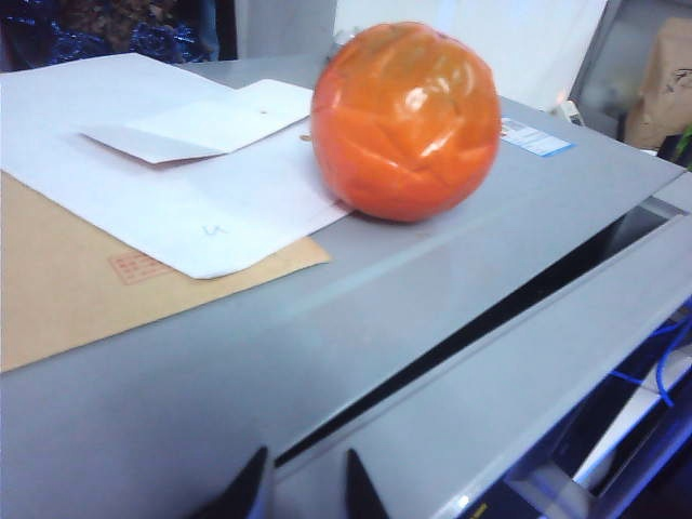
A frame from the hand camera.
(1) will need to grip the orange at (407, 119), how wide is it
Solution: 0.071 m
